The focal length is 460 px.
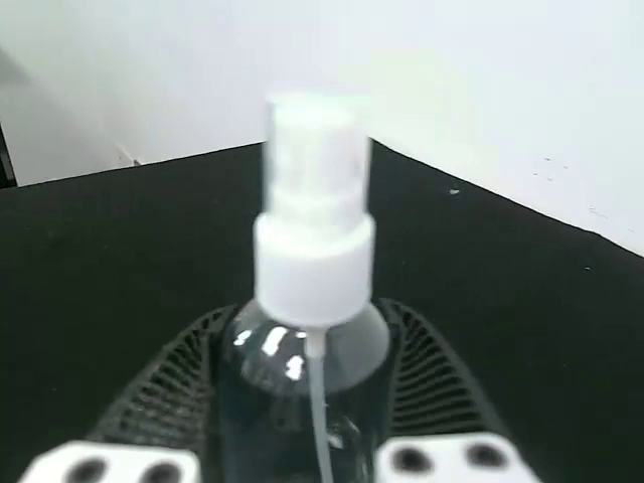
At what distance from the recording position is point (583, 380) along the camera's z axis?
0.704ft

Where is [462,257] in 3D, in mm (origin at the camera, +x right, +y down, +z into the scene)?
(93, 13, 292)

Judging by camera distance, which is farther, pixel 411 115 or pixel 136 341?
pixel 411 115

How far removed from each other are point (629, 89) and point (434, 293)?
0.20 m

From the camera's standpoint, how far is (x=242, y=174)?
0.36 metres

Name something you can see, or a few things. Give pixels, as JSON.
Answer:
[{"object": "capped bottle", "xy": [310, 332]}]

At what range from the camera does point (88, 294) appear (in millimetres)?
235

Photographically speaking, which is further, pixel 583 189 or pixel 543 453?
pixel 583 189

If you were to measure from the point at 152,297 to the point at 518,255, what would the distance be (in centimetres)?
22.5

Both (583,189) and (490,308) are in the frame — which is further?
(583,189)

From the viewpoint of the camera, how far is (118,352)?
20.3cm

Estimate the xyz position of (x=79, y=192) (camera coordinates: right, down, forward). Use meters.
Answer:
(-0.161, -0.030, 0.314)

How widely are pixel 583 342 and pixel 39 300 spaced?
0.905ft

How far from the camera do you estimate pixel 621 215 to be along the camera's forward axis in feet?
1.09

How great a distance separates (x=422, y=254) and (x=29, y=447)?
0.732ft

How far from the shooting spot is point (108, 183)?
32.7cm

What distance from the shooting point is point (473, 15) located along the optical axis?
362 millimetres

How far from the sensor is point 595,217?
0.35 metres
